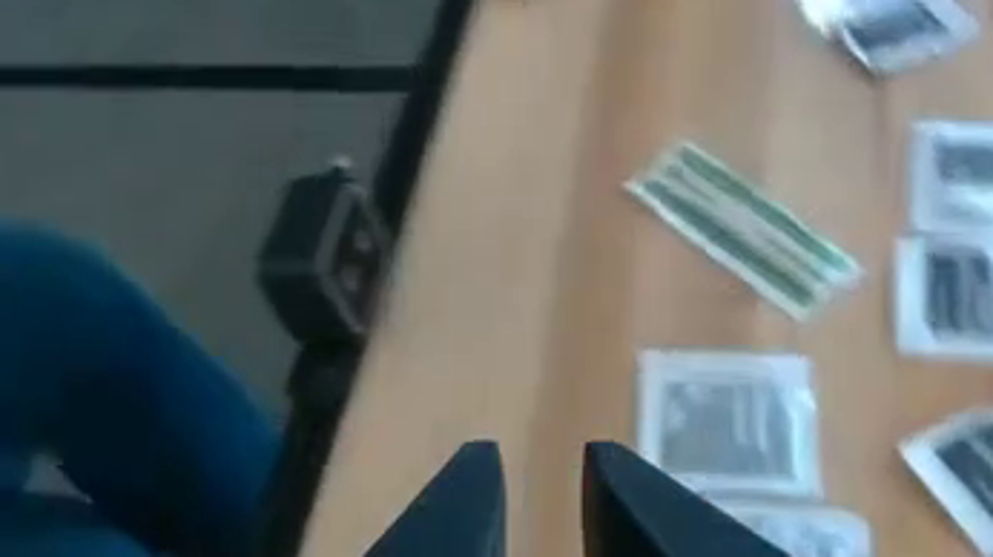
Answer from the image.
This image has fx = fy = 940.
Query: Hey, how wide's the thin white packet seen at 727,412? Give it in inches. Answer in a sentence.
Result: Side to side, the width of the thin white packet seen at 727,412 is about 2.2 inches.
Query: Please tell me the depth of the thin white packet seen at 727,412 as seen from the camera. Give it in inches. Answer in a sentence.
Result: Along the camera's viewing axis, the thin white packet seen at 727,412 is 12.2 inches out.
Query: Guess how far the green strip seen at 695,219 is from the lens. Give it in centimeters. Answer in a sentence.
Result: The estimated depth of the green strip seen at 695,219 from the camera is 35.9 centimeters.
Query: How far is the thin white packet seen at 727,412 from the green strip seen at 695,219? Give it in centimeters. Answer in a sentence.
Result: Measured in 3D, the distance from the thin white packet seen at 727,412 to the green strip seen at 695,219 is 8.5 centimeters.
